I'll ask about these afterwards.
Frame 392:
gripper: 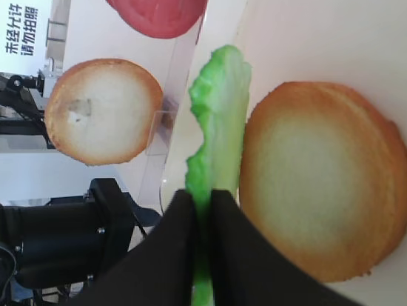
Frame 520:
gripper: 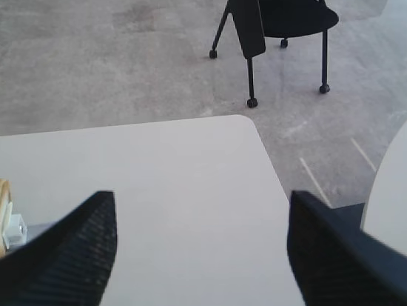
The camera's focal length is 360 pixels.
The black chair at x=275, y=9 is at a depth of 192.5 centimeters.
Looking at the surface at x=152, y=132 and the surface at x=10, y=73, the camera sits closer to the surface at x=152, y=132.
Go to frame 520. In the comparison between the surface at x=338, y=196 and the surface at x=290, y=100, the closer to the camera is the surface at x=338, y=196.
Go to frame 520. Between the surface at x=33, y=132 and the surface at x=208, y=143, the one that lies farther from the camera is the surface at x=33, y=132.
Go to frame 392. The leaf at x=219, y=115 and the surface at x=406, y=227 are 9.1 centimeters apart.
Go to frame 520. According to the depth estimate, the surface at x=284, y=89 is 218.5 centimeters from the camera.
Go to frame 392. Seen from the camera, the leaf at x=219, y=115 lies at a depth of 12.5 centimeters.
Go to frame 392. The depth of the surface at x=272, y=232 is 19.4 centimeters.
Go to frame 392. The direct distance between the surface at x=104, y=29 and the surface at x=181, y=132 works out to 27.2 centimeters.
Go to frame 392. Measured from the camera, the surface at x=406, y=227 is 14.9 centimeters away.
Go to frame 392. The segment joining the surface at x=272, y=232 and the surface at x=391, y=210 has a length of 6.7 centimeters.
